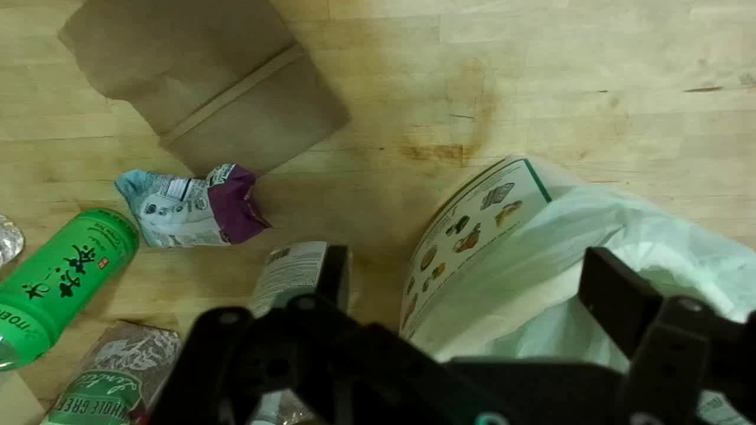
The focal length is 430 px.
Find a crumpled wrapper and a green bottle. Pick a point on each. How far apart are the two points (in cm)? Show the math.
Crumpled wrapper: pixel (183, 209), depth: about 39.5 cm
Green bottle: pixel (65, 289), depth: about 37.7 cm
Gap in the image plane: about 11.8 cm
Depth gap = 39.5 - 37.7 = 1.8 cm
Total distance = sqrt(gap in the image plane^2 + depth gap^2) = sqrt(11.8^2 + 1.8^2) = 11.9 cm
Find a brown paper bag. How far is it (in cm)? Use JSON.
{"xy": [201, 77], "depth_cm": 38.3}
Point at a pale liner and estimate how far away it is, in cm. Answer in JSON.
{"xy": [667, 236], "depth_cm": 24.2}
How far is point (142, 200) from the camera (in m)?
0.402
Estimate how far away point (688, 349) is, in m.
0.091
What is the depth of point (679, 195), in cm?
43.5
